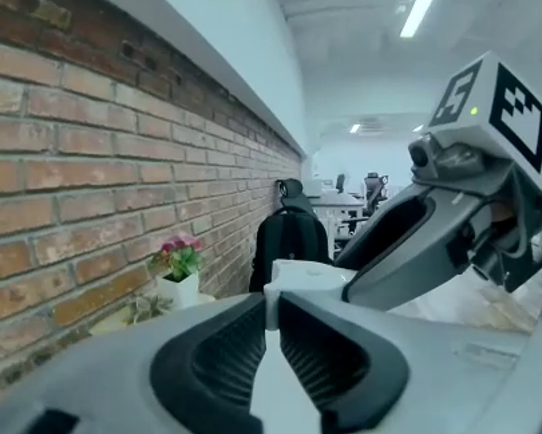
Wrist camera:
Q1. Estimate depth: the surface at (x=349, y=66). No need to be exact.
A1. It's 2726 mm away.

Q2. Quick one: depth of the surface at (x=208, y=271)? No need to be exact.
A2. Depth: 692 mm.

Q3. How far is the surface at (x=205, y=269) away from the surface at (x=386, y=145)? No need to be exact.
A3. Estimated: 5929 mm.

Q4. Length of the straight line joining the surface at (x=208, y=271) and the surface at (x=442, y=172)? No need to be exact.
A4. It comes to 706 mm.

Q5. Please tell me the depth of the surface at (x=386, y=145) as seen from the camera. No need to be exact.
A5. The camera is 4994 mm from the surface at (x=386, y=145).

